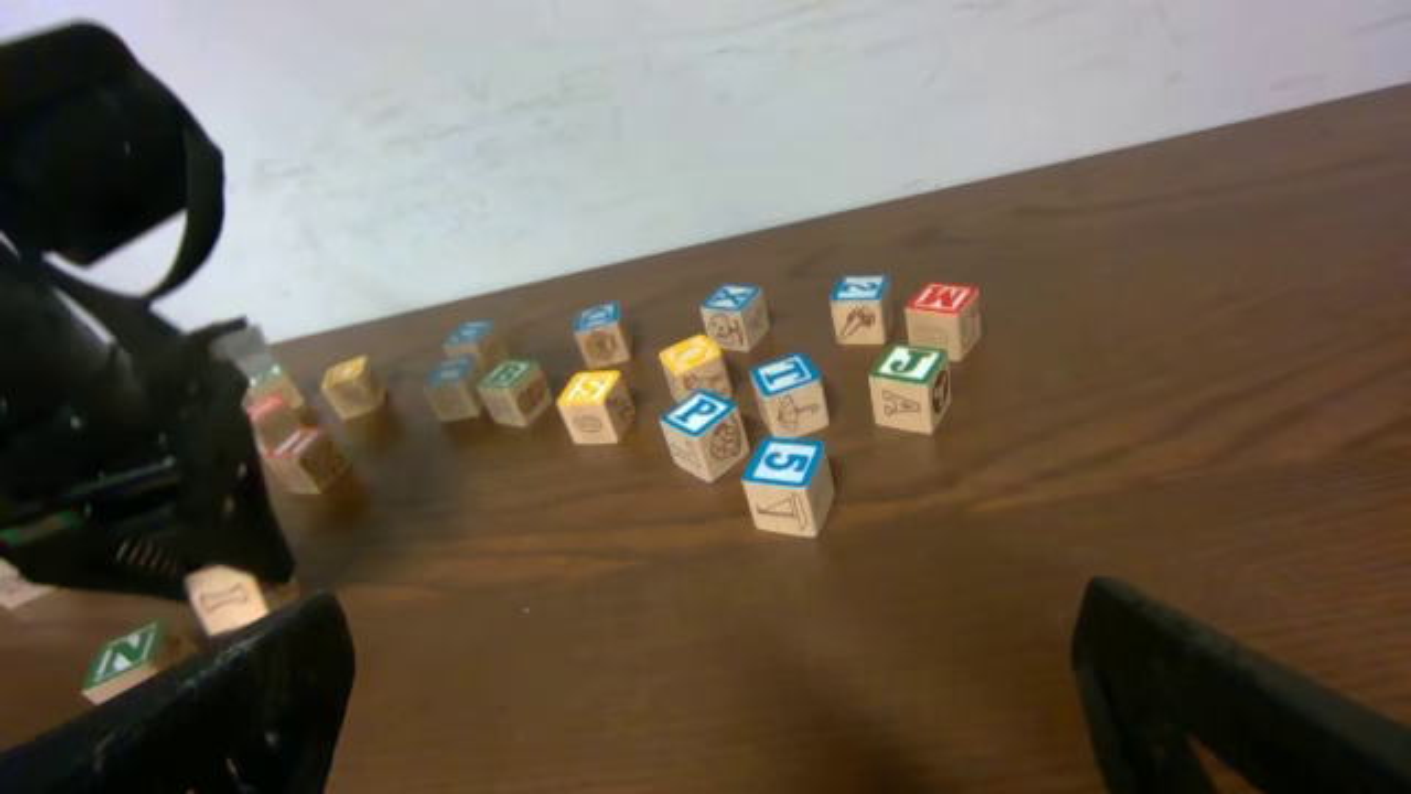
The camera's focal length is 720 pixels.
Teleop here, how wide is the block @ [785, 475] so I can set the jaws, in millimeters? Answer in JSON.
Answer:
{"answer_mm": 38}
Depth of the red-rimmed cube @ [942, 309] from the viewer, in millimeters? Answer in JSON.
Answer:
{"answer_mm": 376}
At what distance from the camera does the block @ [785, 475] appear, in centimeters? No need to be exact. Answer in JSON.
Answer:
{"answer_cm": 30}
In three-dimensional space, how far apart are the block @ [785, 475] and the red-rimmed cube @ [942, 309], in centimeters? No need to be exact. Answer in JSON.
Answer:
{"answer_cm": 14}
